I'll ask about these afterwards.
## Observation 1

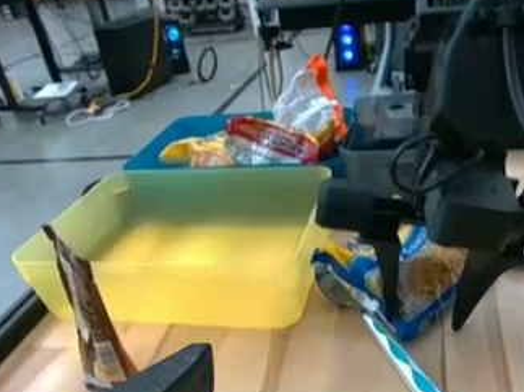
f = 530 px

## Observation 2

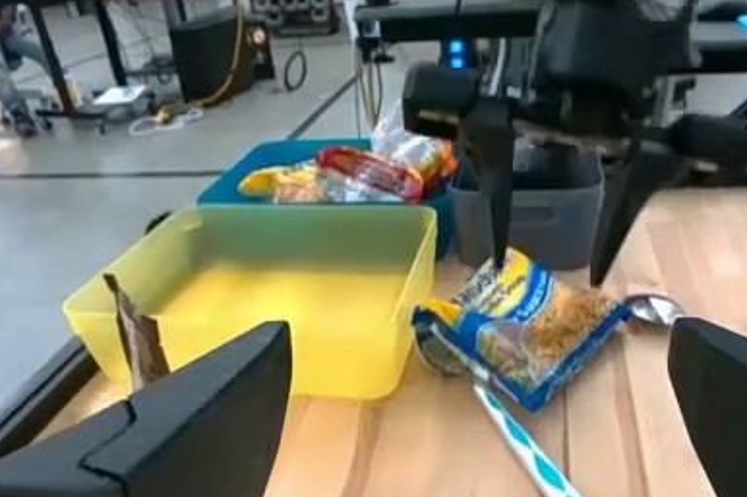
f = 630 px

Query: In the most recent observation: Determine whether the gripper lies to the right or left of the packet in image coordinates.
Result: left
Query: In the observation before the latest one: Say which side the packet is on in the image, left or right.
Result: right
